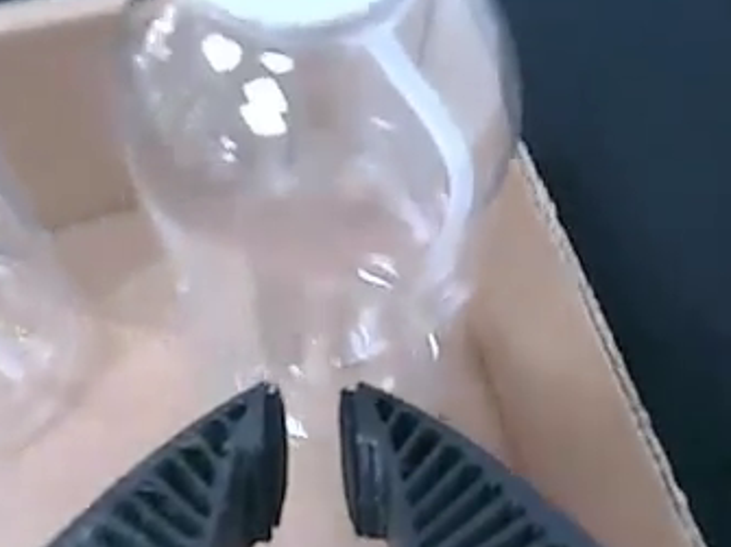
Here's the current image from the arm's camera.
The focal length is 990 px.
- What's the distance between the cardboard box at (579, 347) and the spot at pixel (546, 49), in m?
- 0.094 meters
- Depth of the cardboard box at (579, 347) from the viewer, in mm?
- 139 millimeters
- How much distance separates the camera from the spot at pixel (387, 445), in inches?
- 4.6 inches
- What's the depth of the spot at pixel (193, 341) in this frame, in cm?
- 17.5 centimeters
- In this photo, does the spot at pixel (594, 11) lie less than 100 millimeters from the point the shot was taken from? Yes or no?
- no
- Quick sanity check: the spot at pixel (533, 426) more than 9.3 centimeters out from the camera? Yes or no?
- yes
